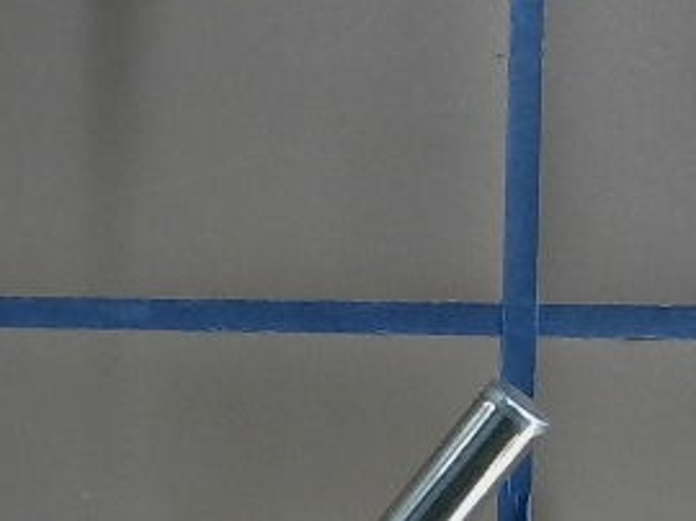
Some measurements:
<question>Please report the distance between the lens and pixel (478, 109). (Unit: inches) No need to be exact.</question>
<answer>14in</answer>
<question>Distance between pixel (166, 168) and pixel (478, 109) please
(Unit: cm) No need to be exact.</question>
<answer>10cm</answer>
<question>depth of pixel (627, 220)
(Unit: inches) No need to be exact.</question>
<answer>14in</answer>
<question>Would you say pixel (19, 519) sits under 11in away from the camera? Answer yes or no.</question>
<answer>no</answer>
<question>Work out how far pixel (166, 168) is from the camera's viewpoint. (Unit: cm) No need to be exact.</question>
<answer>38cm</answer>
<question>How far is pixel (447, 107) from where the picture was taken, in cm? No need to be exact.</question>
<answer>36cm</answer>
